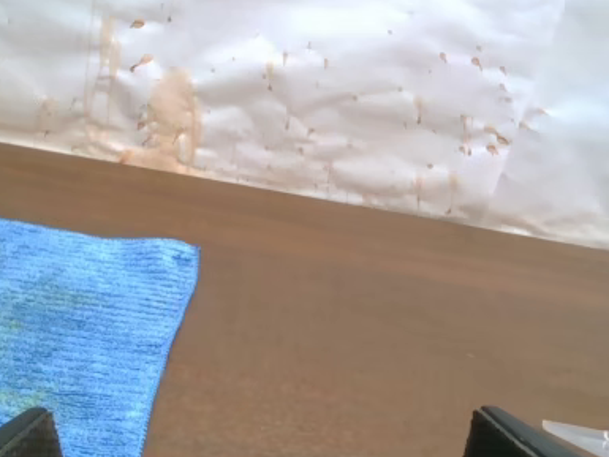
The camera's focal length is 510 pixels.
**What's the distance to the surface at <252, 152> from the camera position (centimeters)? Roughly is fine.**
61 cm

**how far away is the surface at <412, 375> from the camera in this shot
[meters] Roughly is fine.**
0.39 m

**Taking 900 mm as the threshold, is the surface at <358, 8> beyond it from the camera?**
no

